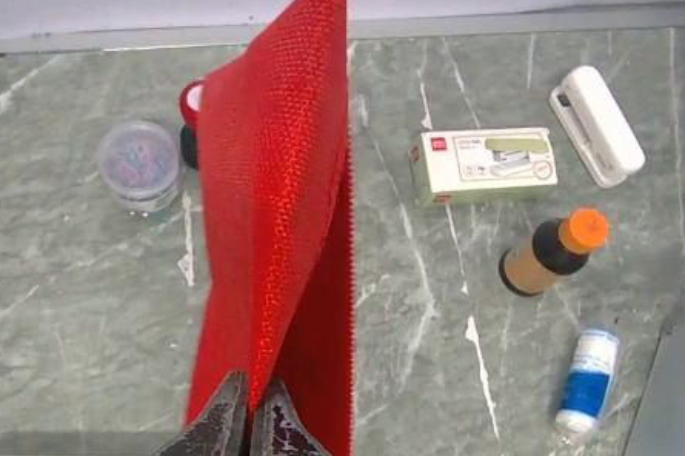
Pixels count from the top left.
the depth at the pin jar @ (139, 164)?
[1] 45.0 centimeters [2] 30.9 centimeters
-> 1
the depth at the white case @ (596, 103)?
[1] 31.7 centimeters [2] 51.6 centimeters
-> 2
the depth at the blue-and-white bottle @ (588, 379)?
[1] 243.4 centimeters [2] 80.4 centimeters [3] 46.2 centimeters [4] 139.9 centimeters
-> 3
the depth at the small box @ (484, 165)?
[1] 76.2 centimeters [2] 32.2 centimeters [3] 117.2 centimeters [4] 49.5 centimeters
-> 4
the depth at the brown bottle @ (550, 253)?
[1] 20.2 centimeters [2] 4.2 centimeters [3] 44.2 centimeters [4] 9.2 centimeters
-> 3
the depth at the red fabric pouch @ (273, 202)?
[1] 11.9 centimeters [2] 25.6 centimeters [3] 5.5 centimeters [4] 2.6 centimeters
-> 1
